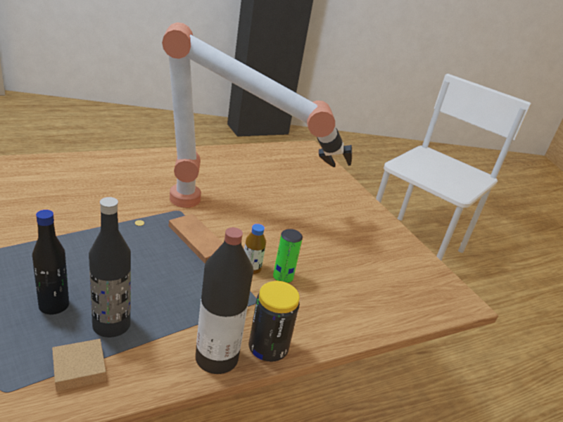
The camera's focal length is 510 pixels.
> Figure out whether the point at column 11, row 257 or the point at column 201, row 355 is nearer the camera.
the point at column 201, row 355
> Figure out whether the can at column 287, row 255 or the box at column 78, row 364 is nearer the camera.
the box
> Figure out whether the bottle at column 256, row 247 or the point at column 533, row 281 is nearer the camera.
the bottle at column 256, row 247
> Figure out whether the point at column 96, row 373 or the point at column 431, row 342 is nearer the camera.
the point at column 96, row 373
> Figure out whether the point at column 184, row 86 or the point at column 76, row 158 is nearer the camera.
the point at column 184, row 86
